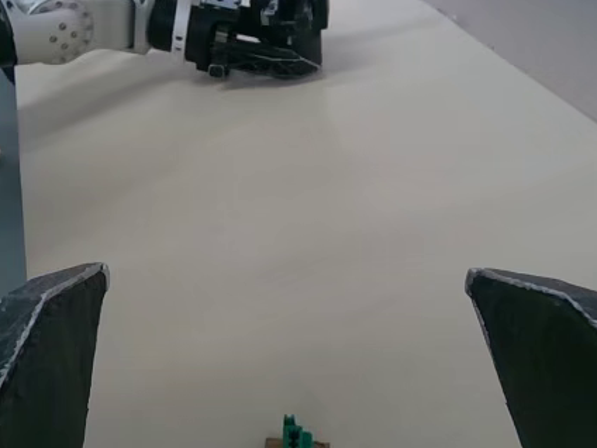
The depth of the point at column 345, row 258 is 30.3 cm.
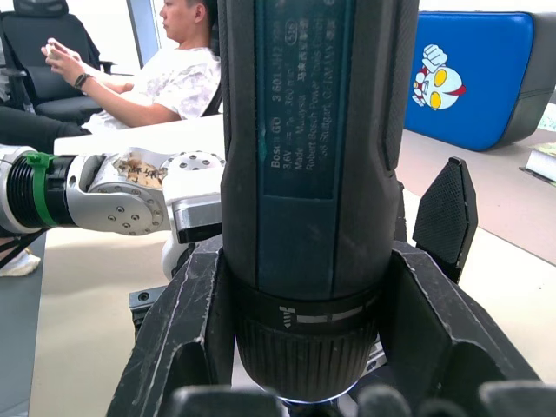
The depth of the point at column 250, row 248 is 6.8 cm.
